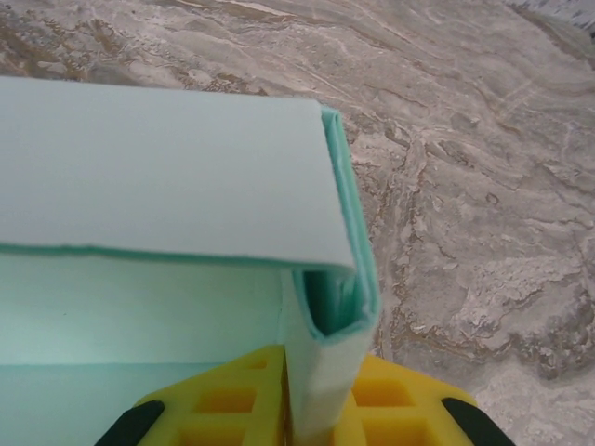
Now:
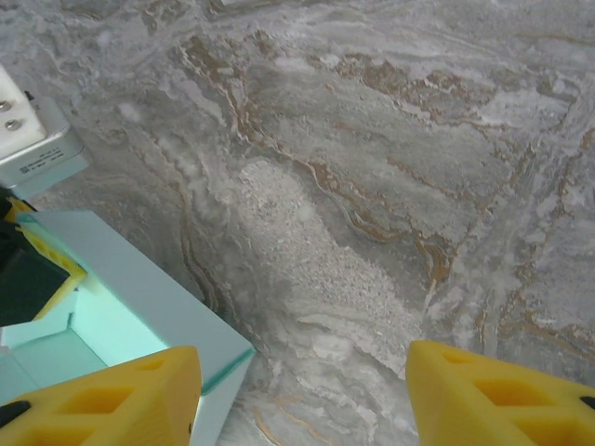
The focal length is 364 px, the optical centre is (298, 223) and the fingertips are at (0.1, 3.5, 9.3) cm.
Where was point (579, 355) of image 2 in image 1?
[441, 348]
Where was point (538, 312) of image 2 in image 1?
[414, 322]
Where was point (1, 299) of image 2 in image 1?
out of view
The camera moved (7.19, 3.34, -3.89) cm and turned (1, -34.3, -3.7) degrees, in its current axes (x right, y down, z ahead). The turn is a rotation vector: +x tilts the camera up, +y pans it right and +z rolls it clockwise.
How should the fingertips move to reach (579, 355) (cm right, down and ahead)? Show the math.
Same point in image 1: (441, 348)
Lens distortion: small
Without the rotation = (441, 348) rotated by (-1, 34.3, 3.7) degrees = (817, 463)
Parallax in x = 817 - 579 = 238 px
Pixels from centre = 817 - 298 = 519 px
Depth = (focal length · move right - pixels from centre · move ahead) / parallax = (364 · 7.19 - 519 · (-3.89)) / 238 = (2617.16 - (-2018.91)) / 238 = 4636.07 / 238 = 19.5 cm
Right of the camera ≈ 15.2 cm
Down from the camera ≈ 7.2 cm
From the fingertips = (right, down, depth) - fingertips = (15.2, 7.2, 19.5) - (0.1, 3.5, 9.3) = (15.1, 3.7, 10.2) cm
Between the fingers? no
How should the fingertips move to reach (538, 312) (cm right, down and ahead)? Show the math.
Same point in image 1: (414, 322)
Lens distortion: small
Without the rotation = (414, 322) rotated by (-1, 34.3, 3.7) degrees = (752, 405)
Parallax in x = 752 - 538 = 214 px
Pixels from centre = 752 - 298 = 454 px
Depth = (focal length · move right - pixels from centre · move ahead) / parallax = (364 · 7.19 - 454 · (-3.89)) / 214 = (2617.16 - (-1766.06)) / 214 = 4383.22 / 214 = 20.5 cm
Right of the camera ≈ 13.7 cm
Down from the camera ≈ 5.1 cm
From the fingertips = (right, down, depth) - fingertips = (13.7, 5.1, 20.5) - (0.1, 3.5, 9.3) = (13.6, 1.6, 11.2) cm
Between the fingers? no
